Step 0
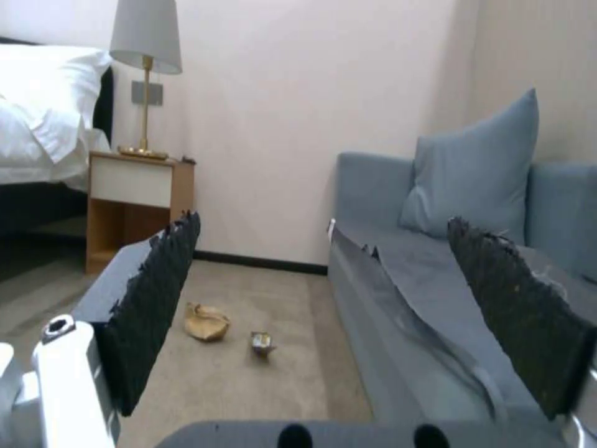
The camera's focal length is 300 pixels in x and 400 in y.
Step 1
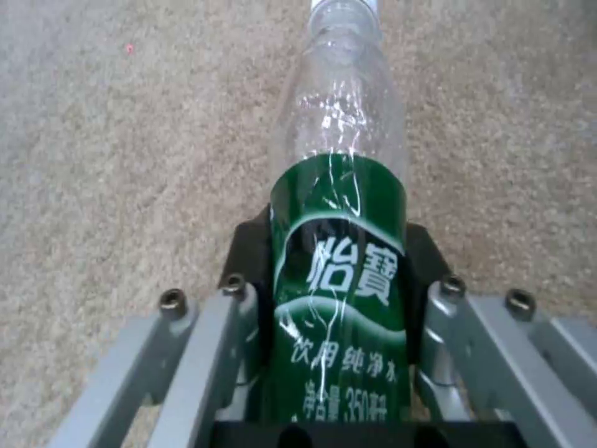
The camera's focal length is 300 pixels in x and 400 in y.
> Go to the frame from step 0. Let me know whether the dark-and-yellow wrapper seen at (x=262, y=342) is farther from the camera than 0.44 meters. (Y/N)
Y
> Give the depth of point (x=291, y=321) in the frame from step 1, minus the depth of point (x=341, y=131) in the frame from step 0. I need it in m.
-1.75 meters
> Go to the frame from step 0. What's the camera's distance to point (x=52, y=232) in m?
1.80 meters
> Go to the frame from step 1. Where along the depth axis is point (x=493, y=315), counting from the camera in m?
0.07 meters
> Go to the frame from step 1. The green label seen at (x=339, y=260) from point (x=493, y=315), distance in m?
0.04 meters
